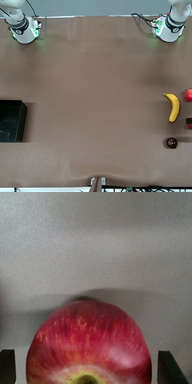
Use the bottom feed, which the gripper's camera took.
how far between pixel 174,344 and the small round red-and-yellow apple at 89,360
Use a full sentence.
=> In the real scene, pixel 174,344 and the small round red-and-yellow apple at 89,360 are separated by 9 centimetres, point to point.
Estimate the camera's range to the small round red-and-yellow apple at 89,360. Use a full sentence.
=> The distance between the lens and the small round red-and-yellow apple at 89,360 is 12 centimetres.
Camera-to-pixel 43,284 range? Use a full sentence.
=> Seen from the camera, pixel 43,284 lies at a depth of 18 centimetres.
